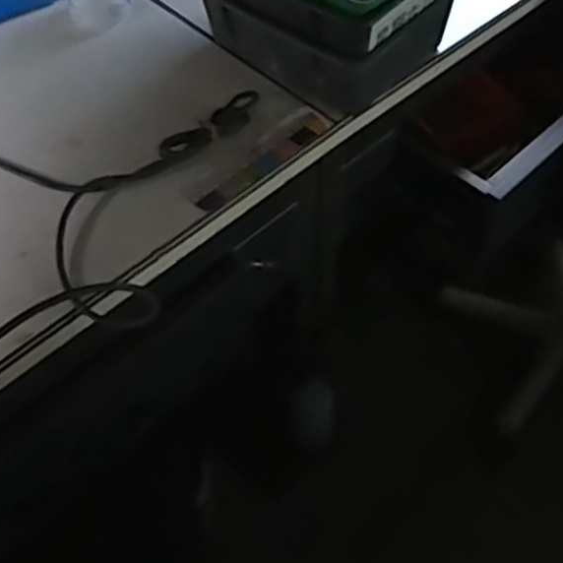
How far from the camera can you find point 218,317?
65.5 cm

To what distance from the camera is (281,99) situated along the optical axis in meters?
0.590

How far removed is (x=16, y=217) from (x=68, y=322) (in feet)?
0.300

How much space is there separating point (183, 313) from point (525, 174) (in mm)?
353

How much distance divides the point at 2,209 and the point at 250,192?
18.0 centimetres

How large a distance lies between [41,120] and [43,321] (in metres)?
0.202

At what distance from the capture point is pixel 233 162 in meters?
0.552

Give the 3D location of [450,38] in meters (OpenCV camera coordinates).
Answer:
(0.156, -0.224, 0.637)

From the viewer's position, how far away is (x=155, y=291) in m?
0.569

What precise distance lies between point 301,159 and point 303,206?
0.288 ft

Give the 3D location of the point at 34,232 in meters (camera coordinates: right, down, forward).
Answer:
(-0.169, -0.035, 0.506)

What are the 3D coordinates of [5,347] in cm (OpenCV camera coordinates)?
(-17.4, 4.1, 46.8)

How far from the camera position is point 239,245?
2.044 feet

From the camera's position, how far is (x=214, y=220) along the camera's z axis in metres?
0.536

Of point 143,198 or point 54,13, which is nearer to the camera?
point 143,198

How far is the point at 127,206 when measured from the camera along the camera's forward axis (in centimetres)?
53.2

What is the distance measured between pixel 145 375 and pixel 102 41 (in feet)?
0.988

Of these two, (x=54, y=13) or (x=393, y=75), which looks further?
(x=54, y=13)

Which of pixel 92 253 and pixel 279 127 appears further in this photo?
pixel 279 127

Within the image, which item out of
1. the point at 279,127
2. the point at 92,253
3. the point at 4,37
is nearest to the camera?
the point at 92,253

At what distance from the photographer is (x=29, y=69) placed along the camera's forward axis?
63.3cm

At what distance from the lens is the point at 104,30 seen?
65.6 cm

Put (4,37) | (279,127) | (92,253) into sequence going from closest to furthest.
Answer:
(92,253), (279,127), (4,37)
